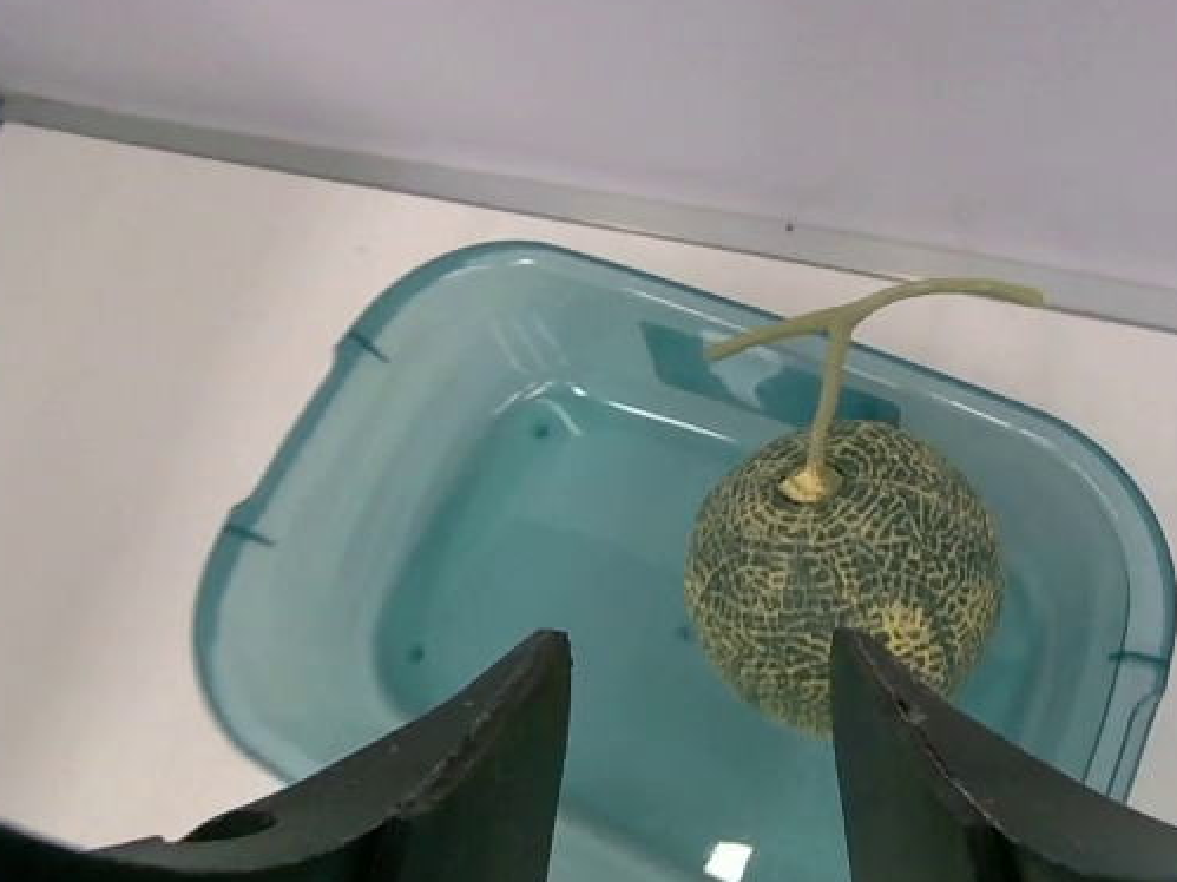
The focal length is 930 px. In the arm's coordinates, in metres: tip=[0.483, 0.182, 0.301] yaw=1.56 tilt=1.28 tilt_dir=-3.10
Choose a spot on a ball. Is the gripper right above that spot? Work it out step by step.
Ball: at (845, 574)
Where the gripper would land: (813, 813)
Error right in the picture: about 0.021 m
Error up in the picture: about 0.057 m
Picture right, in the arm's axes = (cos(yaw), sin(yaw)) = (cos(1.56), sin(1.56)) = (0.011, 1.000)
Picture up, in the arm's axes = (-sin(yaw), cos(yaw)) = (-1.000, 0.011)
Move = error right * picture right + error up * picture up = 0.021 * (0.011, 1.000) + 0.057 * (-1.000, 0.011) = (-0.057, 0.022) m
Target = tip + move = (0.483, 0.182) + (-0.057, 0.022) = (0.426, 0.204) m
Length of the move = sqrt((-0.057)^2 + 0.022^2) = 0.061 m
Lined up (within 0.02 m)? 0.061 >= 0.02, so no
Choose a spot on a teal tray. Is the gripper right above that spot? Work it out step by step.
Teal tray: at (324, 560)
Where the gripper would land: (813, 813)
Error right in the picture: about -0.217 m
Error up in the picture: about 0.110 m
Picture right, in the arm's axes = (cos(yaw), sin(yaw)) = (cos(1.56), sin(1.56)) = (0.011, 1.000)
Picture up, in the arm's axes = (-sin(yaw), cos(yaw)) = (-1.000, 0.011)
Move = error right * picture right + error up * picture up = -0.217 * (0.011, 1.000) + 0.110 * (-1.000, 0.011) = (-0.112, -0.216) m
Target = tip + move = (0.483, 0.182) + (-0.112, -0.216) = (0.371, -0.034) m
Length of the move = sqrt((-0.112)^2 + (-0.216)^2) = 0.243 m
Lined up (within 0.02 m)? 0.243 >= 0.02, so no
